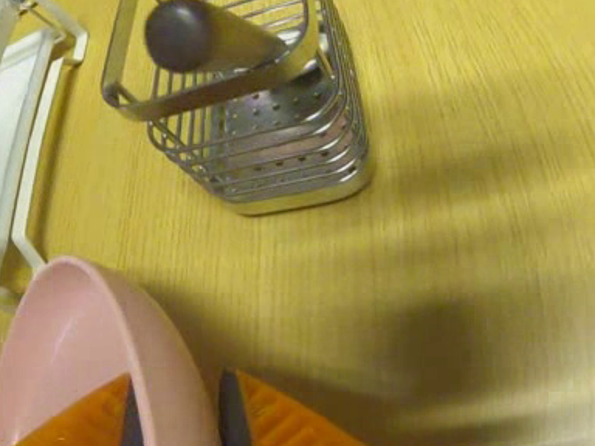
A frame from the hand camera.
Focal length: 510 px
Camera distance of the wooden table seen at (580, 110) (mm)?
Approx. 204 millimeters.
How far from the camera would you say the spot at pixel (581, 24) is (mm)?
Approx. 215 millimeters.
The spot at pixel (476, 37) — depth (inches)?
Approx. 9.2 inches.
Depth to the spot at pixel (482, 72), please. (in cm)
Approx. 22.7 centimeters.
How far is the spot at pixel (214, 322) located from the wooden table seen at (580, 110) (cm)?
Approx. 20.1 centimeters.
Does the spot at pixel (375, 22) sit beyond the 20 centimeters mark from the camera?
Yes.
